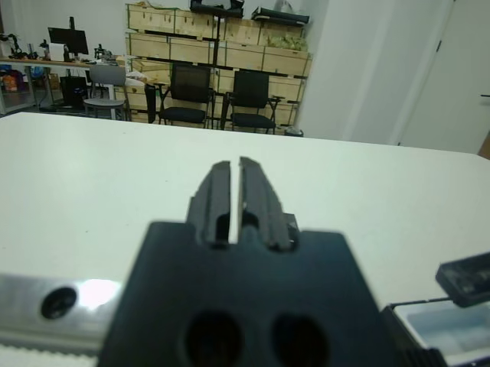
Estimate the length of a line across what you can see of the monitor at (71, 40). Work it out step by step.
True size ≈ 46.7 cm
Endpoints: (50, 39), (86, 42)
Apparent size = √((86 - 50)² + (42 - 39)²) = 36 px
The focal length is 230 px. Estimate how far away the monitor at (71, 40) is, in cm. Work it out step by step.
Distance = focal length × true size / apparent size = 230 × 46.7 / 36 = 298.4 cm
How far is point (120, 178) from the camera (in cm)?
32.6
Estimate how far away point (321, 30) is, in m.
2.43
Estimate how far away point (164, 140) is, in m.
0.50
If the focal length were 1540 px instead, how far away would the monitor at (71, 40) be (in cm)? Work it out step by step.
Distance = focal length × true size / apparent size = 1540 × 46.7 / 36 = 1997.7 cm
